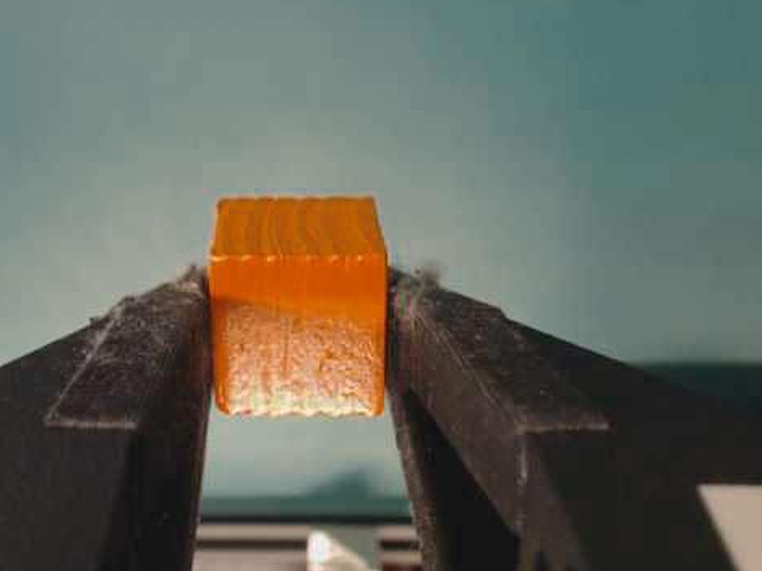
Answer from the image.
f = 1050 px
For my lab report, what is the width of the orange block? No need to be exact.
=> Roughly 23 millimeters.
